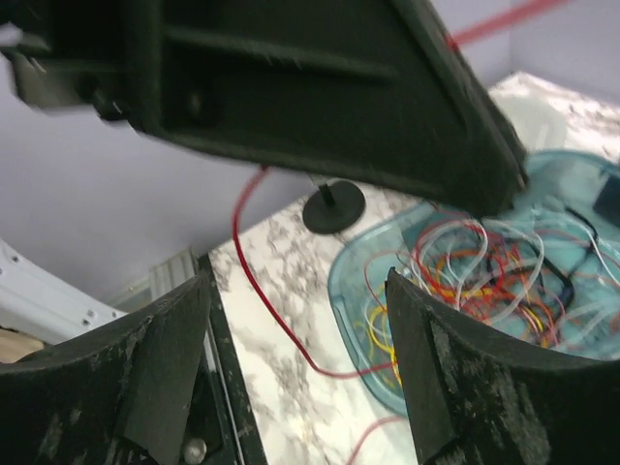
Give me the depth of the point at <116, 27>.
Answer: approx. 8.7 cm
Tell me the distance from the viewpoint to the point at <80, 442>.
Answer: approx. 6.7 cm
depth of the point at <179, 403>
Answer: approx. 11.3 cm
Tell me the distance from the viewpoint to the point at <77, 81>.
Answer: approx. 7.7 cm
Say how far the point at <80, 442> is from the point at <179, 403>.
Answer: approx. 4.8 cm
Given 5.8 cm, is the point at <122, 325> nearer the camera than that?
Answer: nope
